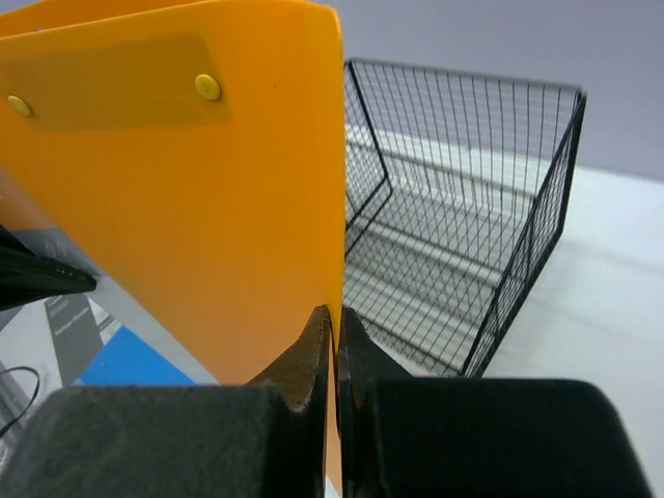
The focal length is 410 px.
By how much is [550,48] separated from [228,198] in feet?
1.494

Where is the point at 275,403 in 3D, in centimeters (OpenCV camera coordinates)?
(-0.6, 1.4, 3.7)

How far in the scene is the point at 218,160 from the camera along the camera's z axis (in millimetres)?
142

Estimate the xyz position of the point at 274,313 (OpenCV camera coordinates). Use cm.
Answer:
(-3.0, 3.0, 19.8)

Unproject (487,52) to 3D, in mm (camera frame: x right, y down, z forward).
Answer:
(184, -244, 495)

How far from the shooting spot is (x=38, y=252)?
242 millimetres

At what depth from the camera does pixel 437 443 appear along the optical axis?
3.1 centimetres

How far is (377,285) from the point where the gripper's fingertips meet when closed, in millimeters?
430

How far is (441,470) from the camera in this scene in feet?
0.098

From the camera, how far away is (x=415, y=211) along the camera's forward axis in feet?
2.061

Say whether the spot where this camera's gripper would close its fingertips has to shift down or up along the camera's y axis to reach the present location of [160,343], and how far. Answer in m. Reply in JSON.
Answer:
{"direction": "down", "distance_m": 0.045}

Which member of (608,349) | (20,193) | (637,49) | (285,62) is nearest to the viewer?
(285,62)

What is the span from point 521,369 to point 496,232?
19.1cm

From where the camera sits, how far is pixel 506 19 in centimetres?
45.2

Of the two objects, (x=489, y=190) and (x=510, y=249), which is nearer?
(x=510, y=249)

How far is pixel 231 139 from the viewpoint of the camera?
0.436 feet

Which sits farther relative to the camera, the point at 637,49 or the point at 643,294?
the point at 643,294

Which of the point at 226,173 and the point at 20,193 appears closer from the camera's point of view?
the point at 226,173

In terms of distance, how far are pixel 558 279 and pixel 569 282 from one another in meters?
0.012

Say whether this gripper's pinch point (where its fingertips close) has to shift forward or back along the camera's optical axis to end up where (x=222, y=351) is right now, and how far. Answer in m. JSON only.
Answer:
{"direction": "forward", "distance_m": 0.111}

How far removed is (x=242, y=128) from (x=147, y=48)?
0.034 meters

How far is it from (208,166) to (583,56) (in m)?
0.465

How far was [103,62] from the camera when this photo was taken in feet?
0.414

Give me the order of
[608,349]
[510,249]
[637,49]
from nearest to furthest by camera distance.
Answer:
[637,49], [608,349], [510,249]

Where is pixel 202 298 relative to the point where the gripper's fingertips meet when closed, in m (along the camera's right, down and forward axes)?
(-0.070, 0.002, 0.070)

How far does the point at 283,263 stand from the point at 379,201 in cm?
50.9

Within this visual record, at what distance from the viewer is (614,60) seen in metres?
0.423
